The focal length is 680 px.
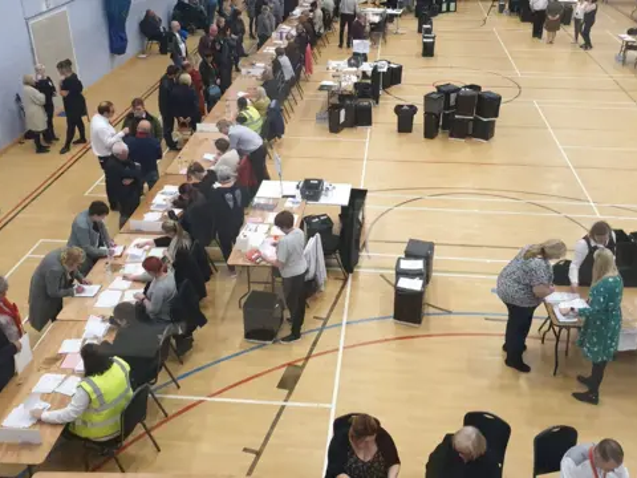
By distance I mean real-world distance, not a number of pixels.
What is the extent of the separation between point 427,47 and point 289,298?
13.4 m

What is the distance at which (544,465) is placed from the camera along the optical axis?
213 inches

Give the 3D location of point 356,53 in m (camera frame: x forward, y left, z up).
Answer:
(16.99, -0.95, 4.64)

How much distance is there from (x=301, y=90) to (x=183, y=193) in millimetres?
8606

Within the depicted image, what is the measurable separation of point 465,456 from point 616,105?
43.1 feet

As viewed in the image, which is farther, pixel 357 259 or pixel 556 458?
pixel 357 259

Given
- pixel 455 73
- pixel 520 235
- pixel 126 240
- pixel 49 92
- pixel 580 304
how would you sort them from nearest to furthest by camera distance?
pixel 580 304, pixel 126 240, pixel 520 235, pixel 49 92, pixel 455 73

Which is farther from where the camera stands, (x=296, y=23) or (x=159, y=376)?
(x=296, y=23)

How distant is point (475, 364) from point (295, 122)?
27.3 feet

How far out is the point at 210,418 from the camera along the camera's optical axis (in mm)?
6838

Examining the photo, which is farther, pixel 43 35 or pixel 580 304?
pixel 43 35

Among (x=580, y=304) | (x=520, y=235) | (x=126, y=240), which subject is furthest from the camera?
(x=520, y=235)

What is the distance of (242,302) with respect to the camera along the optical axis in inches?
340

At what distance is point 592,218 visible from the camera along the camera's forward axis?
1052 centimetres

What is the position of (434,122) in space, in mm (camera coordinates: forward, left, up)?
(13677, -2354, 2354)

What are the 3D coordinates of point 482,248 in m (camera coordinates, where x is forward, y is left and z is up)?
(9.71, -2.37, -0.14)

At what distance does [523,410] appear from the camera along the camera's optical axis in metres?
6.84

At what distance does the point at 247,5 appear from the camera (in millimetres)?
22245

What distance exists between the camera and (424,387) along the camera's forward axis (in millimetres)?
7185

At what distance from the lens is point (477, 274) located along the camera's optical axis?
9.13 m

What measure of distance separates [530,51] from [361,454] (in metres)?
18.0

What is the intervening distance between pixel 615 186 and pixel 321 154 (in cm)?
529

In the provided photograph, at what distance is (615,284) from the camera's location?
19.9 ft
